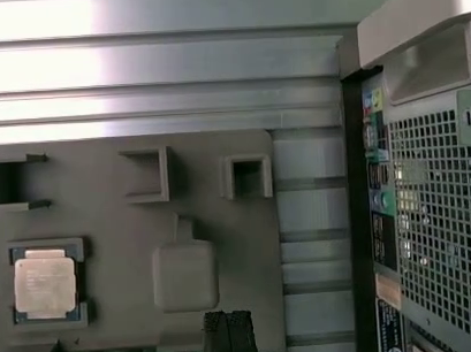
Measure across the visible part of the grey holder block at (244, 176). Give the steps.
Physical size ~ 3.4 cm
Edge pixels: (220, 178), (270, 175)
Apparent size = sqrt((270 - 220)**2 + (178 - 175)**2) = 50 px
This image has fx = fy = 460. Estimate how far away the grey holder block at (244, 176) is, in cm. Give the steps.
Distance = focal length * physical size / apparent size = 460 * 3.4 / 50 = 31.3 cm
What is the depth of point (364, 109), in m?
0.33
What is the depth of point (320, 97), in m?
0.35
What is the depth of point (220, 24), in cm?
35.2
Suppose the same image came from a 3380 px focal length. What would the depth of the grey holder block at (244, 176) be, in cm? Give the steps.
Distance = focal length * physical size / apparent size = 3380 * 3.4 / 50 = 229.8 cm
